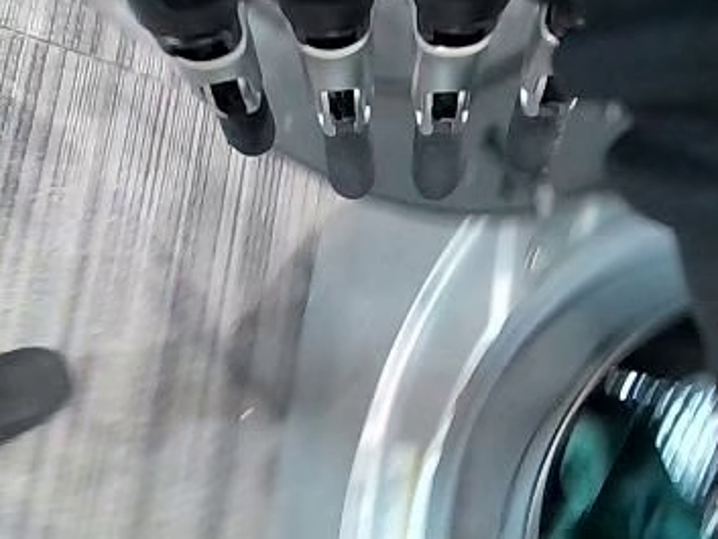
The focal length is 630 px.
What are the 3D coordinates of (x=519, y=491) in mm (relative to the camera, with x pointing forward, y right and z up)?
(355, 93, -128)

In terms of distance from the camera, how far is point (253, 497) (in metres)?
0.59

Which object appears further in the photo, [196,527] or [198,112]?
[198,112]

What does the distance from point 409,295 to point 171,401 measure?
0.842 feet

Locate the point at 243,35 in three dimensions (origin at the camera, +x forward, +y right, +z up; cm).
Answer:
(11.6, -2.0, 4.1)

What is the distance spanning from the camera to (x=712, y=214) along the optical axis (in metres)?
0.06

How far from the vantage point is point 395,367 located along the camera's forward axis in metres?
0.44

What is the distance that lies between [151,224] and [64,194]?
74 millimetres

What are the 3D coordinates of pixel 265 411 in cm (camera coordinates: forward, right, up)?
(61.0, -8.9, -13.8)

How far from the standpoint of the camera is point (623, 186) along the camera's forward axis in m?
0.07

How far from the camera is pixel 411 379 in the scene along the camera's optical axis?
0.42 m

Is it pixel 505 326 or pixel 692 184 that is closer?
pixel 692 184

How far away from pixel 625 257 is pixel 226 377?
15.72 inches

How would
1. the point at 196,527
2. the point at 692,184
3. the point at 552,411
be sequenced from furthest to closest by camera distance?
the point at 196,527 → the point at 552,411 → the point at 692,184

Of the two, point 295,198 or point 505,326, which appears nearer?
point 505,326

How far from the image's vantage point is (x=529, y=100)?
0.19 meters

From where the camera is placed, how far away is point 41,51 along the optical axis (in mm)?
576

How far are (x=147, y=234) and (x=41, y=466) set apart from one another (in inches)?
8.40

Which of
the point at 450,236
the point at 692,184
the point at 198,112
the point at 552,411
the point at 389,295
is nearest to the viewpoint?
the point at 692,184

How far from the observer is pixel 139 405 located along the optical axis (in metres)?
0.56

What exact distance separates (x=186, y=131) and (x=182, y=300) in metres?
0.16

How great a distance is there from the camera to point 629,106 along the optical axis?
6.5cm
